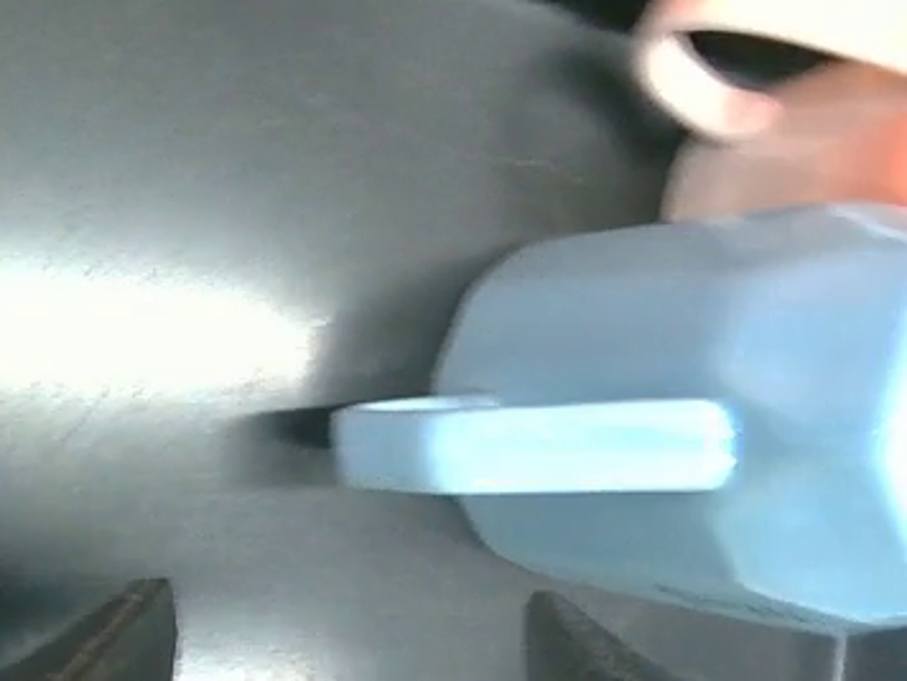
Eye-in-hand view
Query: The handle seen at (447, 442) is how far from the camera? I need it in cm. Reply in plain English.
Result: The distance from the camera to the handle seen at (447, 442) is 17 centimeters.
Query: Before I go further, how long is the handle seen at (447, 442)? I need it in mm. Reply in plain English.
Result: The longest visible dimension of the handle seen at (447, 442) is 73 millimeters.
